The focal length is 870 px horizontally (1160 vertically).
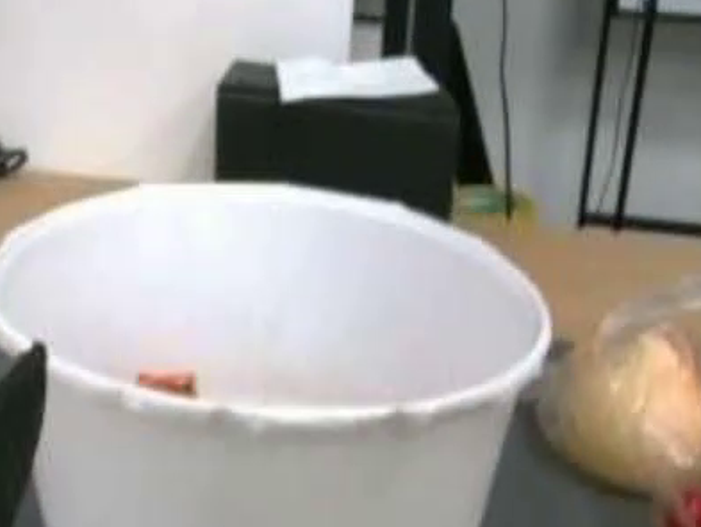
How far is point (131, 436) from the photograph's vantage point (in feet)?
0.921

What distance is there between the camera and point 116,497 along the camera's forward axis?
0.292 meters

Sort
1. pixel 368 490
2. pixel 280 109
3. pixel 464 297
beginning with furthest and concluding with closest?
pixel 280 109 > pixel 464 297 > pixel 368 490

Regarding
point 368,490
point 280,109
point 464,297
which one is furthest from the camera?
point 280,109

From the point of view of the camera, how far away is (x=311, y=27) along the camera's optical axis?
2.856 feet

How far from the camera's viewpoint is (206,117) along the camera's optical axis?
2.903ft

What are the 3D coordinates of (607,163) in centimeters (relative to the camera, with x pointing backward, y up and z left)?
(-300.6, 24.7, -86.9)

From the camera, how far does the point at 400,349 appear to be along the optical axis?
1.450 ft

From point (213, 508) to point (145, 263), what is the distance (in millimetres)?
198

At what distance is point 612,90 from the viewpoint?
2.954m

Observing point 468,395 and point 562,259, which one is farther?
point 562,259

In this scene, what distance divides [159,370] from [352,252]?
11.7 cm

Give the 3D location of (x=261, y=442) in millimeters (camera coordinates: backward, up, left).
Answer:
(-277, -44, 29)

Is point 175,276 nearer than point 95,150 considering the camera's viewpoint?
Yes

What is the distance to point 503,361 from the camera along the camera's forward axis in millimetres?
376

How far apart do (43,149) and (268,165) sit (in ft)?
0.941

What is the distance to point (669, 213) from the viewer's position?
3.149 meters

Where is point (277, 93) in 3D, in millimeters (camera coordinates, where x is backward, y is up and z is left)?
(-728, 104, 60)

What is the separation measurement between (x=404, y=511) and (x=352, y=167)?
0.454 meters

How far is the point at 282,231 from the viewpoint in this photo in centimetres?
48.1

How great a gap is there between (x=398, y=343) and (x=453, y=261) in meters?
0.045

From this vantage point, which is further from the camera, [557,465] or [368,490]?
[557,465]

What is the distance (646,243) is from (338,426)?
63.9 cm
